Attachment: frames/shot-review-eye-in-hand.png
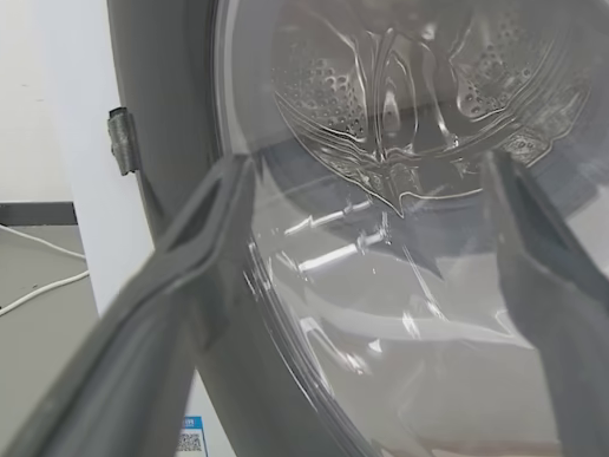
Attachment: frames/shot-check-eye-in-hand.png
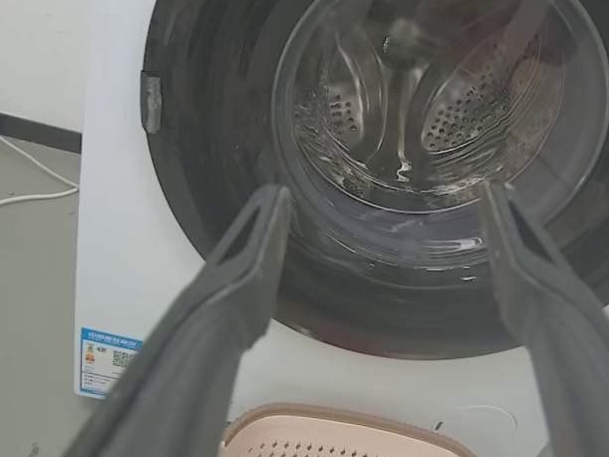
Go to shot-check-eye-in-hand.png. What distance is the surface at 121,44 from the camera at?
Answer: The surface at 121,44 lies at roughly 410 millimetres from the camera.
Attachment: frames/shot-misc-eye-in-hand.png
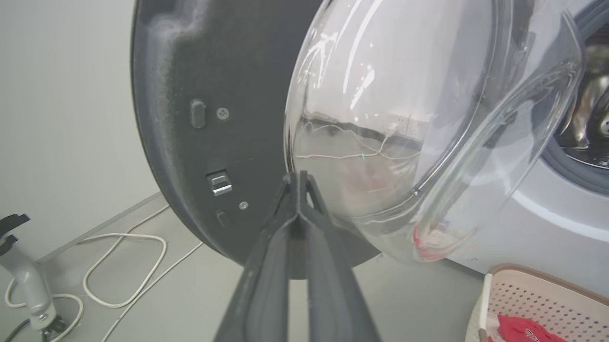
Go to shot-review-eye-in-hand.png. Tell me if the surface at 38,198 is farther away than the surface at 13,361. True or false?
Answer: true
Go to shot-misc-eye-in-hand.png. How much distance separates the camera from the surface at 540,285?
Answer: The distance between the lens and the surface at 540,285 is 421 millimetres.
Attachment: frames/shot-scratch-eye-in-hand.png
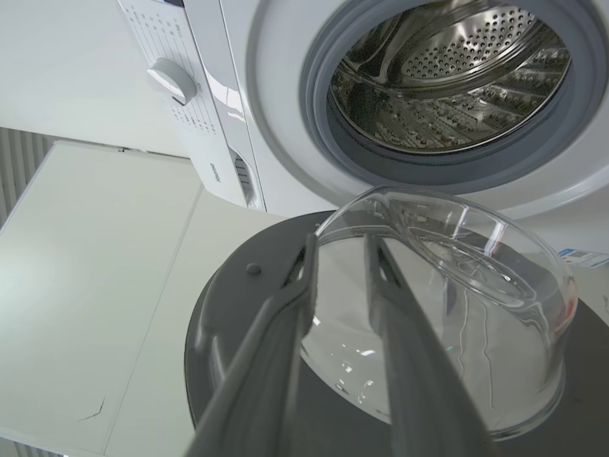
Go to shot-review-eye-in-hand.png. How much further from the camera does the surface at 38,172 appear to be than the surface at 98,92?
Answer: Along the optical axis, the surface at 38,172 is offset behind the surface at 98,92 by 754 millimetres.
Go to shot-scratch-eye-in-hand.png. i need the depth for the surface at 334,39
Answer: The surface at 334,39 lies at roughly 313 millimetres from the camera.
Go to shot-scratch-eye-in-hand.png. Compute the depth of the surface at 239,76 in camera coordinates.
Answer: From the lens, the surface at 239,76 is about 367 millimetres away.
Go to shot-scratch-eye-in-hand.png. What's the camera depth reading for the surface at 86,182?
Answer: The depth of the surface at 86,182 is 1377 millimetres.
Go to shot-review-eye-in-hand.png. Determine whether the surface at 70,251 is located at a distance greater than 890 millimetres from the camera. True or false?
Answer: true
